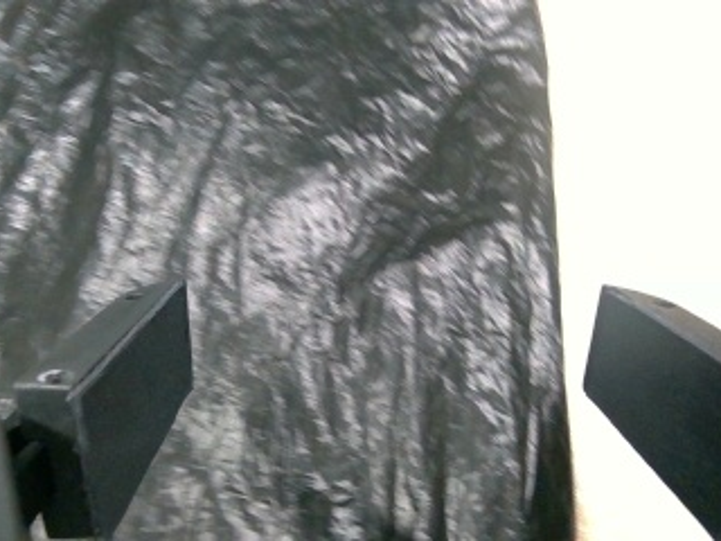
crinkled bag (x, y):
<314, 226>
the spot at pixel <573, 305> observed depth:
0.13 m
